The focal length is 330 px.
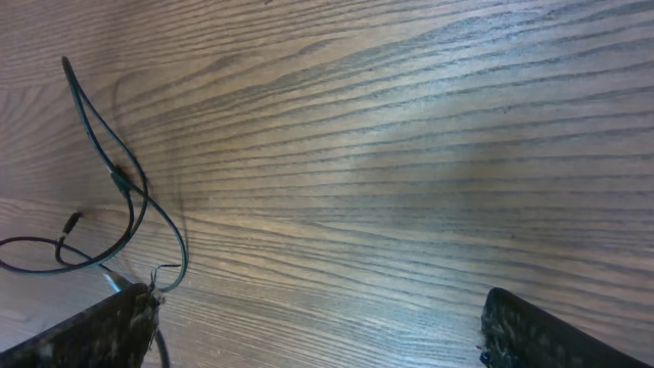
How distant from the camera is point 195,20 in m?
0.243

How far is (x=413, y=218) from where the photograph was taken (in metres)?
0.206

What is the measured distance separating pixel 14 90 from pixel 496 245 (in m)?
0.479

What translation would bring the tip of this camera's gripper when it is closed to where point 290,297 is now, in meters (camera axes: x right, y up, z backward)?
(-0.026, -0.055, -0.162)

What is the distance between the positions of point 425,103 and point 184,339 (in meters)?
0.304

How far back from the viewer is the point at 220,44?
23.8 cm

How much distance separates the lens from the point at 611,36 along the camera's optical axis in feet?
0.500

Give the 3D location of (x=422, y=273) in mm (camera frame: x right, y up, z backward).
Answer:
(63, -58, -211)

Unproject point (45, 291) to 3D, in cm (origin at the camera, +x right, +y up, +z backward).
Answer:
(-34.7, -13.7, -40.9)

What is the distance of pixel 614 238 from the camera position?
16.7cm

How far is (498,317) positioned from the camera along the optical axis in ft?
0.292

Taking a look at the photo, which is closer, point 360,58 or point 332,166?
point 360,58

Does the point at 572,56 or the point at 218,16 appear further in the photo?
the point at 218,16

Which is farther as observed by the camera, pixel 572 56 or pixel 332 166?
pixel 332 166

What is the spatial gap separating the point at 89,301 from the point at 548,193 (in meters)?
0.452

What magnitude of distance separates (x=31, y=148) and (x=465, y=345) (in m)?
0.460

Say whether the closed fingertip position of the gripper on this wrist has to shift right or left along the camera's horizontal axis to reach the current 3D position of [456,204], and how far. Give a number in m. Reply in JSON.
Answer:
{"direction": "right", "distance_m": 0.078}

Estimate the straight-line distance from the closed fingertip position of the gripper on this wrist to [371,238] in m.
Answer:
0.129

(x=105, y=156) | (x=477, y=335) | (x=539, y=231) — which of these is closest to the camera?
(x=539, y=231)

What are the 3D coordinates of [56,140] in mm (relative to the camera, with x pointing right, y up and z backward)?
(-276, 43, -339)

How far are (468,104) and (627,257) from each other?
0.110 m

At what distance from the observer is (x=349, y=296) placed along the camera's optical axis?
23.5cm

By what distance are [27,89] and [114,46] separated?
14.7cm

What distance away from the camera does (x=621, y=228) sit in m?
0.165

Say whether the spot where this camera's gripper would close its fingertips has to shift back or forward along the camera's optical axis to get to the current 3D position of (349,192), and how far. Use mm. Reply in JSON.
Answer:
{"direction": "forward", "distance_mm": 125}

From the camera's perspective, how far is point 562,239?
0.176 metres

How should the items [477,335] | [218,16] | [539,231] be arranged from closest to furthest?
[539,231] → [477,335] → [218,16]
